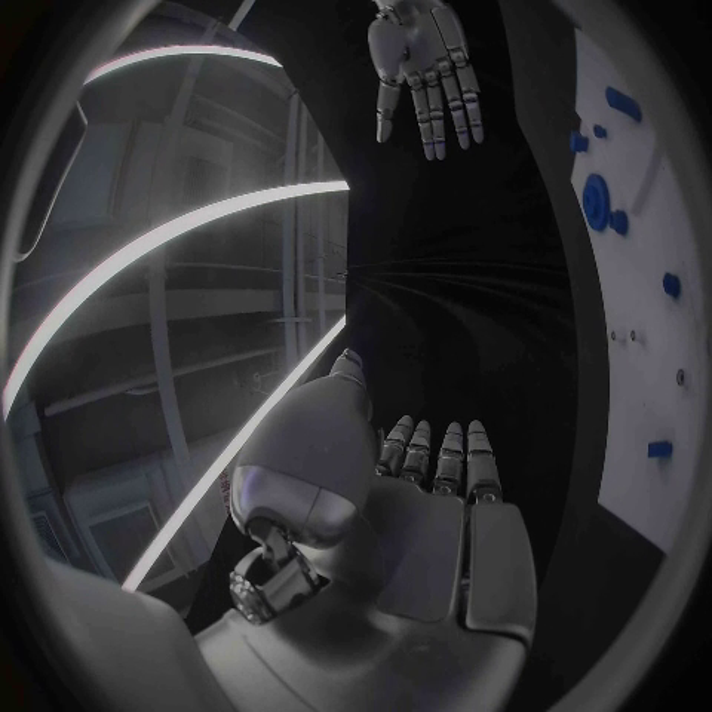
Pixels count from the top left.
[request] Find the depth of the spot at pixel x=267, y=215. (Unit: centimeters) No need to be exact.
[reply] Looks like 255 centimeters.
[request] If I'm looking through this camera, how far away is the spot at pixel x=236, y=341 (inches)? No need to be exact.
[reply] About 91 inches from the camera.
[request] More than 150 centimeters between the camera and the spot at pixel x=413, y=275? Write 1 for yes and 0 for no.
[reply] 0
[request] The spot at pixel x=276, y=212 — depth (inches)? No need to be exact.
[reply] Close to 104 inches.
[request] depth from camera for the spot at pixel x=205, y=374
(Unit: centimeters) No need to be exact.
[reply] Approximately 209 centimeters.
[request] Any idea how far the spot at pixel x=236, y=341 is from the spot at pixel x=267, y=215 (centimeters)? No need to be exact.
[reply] It comes to 155 centimeters.
